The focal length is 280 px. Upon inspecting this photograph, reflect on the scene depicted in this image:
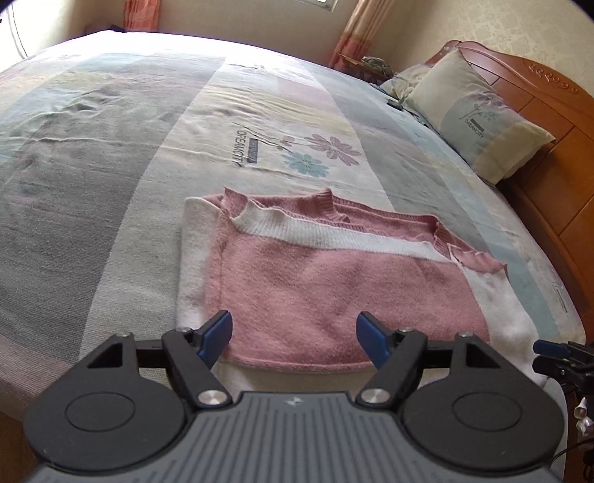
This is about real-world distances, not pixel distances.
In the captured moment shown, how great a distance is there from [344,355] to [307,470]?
0.158 meters

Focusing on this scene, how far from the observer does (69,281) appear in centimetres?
16.4

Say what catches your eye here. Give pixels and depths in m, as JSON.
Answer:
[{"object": "bed", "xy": [111, 185], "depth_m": 0.235}]

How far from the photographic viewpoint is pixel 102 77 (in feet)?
1.341

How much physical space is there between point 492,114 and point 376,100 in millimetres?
498

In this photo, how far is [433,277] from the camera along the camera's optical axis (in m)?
0.282

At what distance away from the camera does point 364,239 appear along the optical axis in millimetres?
293

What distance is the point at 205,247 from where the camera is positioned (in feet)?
0.700

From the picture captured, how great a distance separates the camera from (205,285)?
0.632 feet

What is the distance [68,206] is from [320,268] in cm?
25.5

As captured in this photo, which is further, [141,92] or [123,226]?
[141,92]

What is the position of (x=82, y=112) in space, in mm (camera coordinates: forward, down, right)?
(305, -225, -343)

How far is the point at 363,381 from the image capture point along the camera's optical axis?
0.194 meters

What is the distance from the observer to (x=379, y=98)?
1113mm

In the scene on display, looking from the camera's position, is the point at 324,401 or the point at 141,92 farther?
the point at 141,92

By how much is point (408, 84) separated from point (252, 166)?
1.435 meters

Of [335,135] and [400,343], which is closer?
[400,343]

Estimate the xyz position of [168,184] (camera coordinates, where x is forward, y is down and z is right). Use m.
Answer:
(0.266, -0.071, -0.133)
